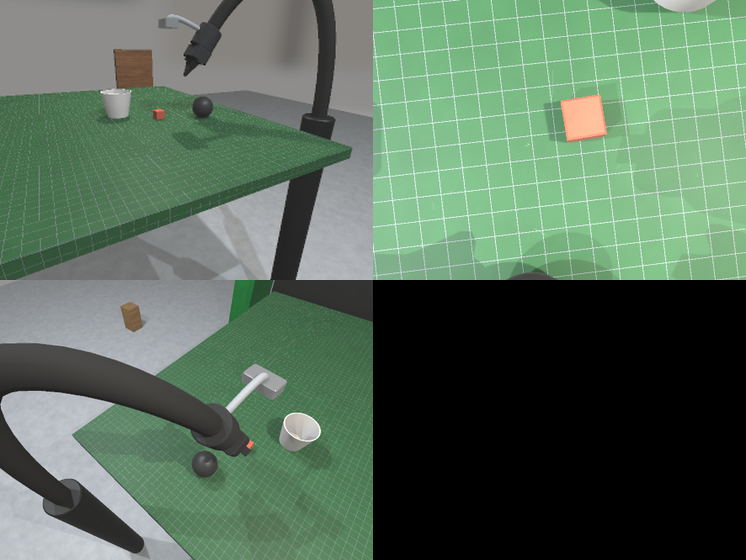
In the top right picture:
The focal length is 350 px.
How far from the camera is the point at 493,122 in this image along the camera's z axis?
0.840 ft

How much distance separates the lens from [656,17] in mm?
257

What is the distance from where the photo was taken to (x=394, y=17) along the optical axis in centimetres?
26.3

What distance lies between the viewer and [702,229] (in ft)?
0.808

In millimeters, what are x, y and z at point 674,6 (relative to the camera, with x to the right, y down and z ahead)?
(82, -94, 248)

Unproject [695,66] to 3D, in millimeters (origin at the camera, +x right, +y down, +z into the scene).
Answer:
(100, -54, 254)

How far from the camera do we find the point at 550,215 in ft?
0.822

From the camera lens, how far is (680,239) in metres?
0.246

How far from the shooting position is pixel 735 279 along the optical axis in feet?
0.798

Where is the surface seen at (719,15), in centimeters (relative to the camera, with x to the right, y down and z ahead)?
(11.8, -9.2, 25.6)

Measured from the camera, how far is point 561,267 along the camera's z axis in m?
0.248

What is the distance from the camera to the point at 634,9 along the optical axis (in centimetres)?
25.8

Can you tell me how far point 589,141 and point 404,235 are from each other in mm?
148
